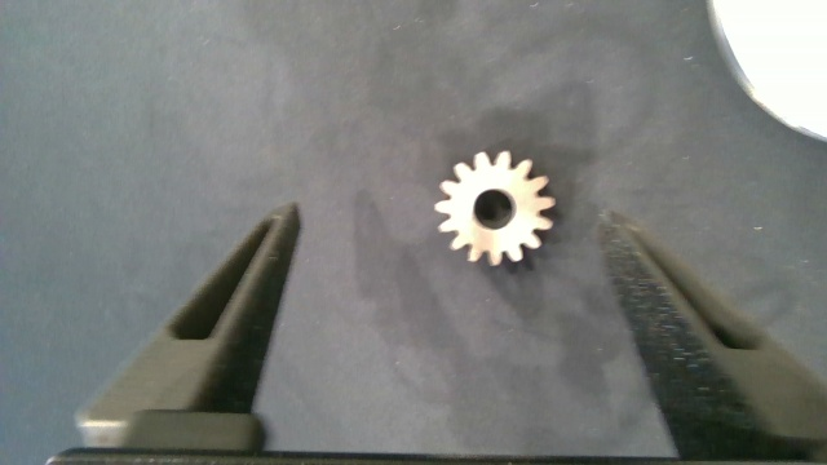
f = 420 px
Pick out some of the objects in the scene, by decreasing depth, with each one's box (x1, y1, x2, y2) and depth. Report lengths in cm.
1. small metal gear: [434, 151, 556, 266]; 17.3 cm
2. white round object: [708, 0, 827, 141]; 14.3 cm

